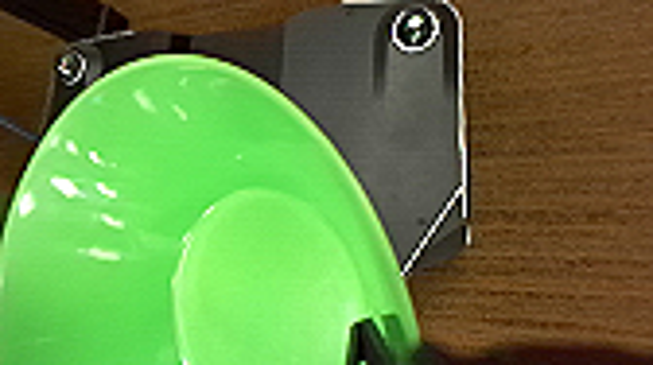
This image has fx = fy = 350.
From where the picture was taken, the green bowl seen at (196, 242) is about 0.19 meters away.
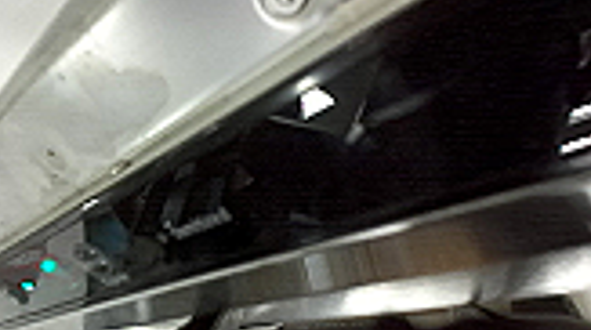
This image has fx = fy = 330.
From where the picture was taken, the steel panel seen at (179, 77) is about 0.11 meters away.
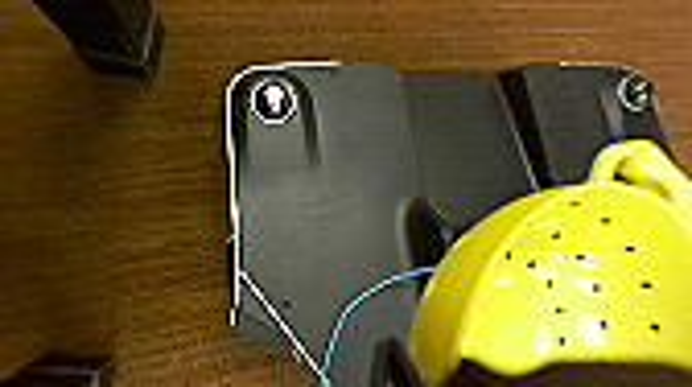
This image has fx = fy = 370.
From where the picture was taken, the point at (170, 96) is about 0.71 meters away.
